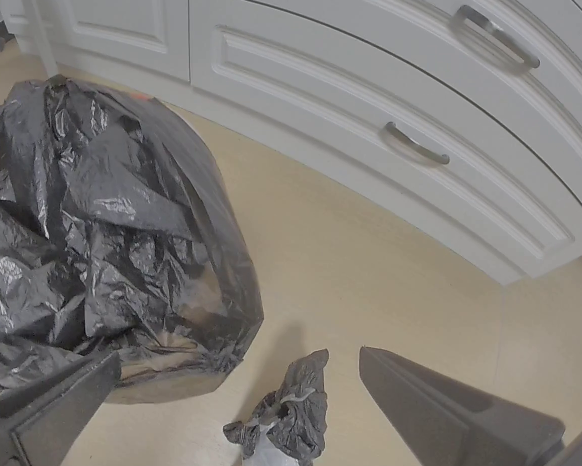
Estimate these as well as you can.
Which one is closer up, the spot at pixel x=265, y=189 or the spot at pixel x=201, y=454? Return JSON.

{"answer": "spot at pixel x=201, y=454"}

Which one is closer up, the spot at pixel x=349, y=241 or the spot at pixel x=282, y=445? Return JSON.

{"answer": "spot at pixel x=282, y=445"}

Which one is closer up, the spot at pixel x=404, y=199 or the spot at pixel x=369, y=405? Return JSON.

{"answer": "spot at pixel x=369, y=405"}

In this image, is the spot at pixel x=326, y=253 over 110 cm away from the camera? Return JSON.

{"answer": false}

Can you measure the spot at pixel x=369, y=405 to the spot at pixel x=265, y=189 in cm? Return JSON.

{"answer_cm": 38.8}

Taking depth into account, what's the distance between the spot at pixel x=349, y=241 and the spot at pixel x=326, y=253 in cm? Return JSON.

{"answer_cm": 5.3}

